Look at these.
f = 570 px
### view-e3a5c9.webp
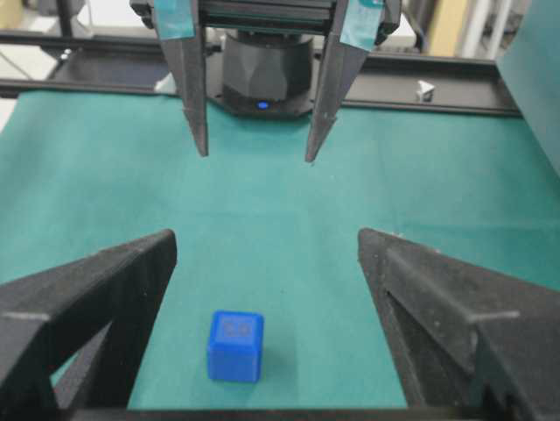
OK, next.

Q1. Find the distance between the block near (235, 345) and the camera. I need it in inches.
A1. approx. 15.9 in

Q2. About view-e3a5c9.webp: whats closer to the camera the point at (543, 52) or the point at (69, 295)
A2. the point at (69, 295)

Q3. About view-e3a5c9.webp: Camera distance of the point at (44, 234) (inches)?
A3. approx. 20.8 in

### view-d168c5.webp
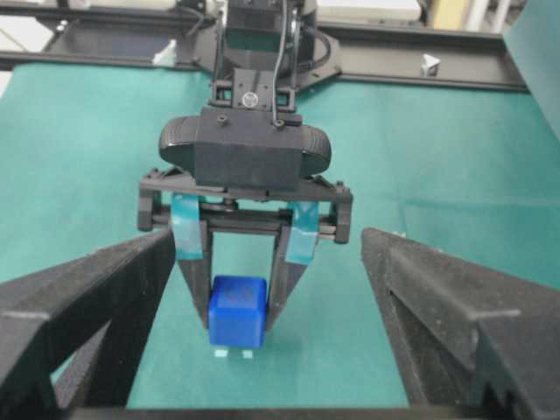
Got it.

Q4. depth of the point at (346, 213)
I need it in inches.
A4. approx. 12.9 in

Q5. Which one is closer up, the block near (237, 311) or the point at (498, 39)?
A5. the block near (237, 311)

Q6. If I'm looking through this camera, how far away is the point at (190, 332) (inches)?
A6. approx. 17.3 in

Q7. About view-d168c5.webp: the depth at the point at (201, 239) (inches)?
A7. approx. 12.9 in

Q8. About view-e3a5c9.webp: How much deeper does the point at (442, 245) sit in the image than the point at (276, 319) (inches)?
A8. approx. 3.6 in

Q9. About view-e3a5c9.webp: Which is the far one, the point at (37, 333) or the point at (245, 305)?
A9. the point at (245, 305)

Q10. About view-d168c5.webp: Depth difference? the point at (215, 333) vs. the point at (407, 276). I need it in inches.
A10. approx. 9.8 in

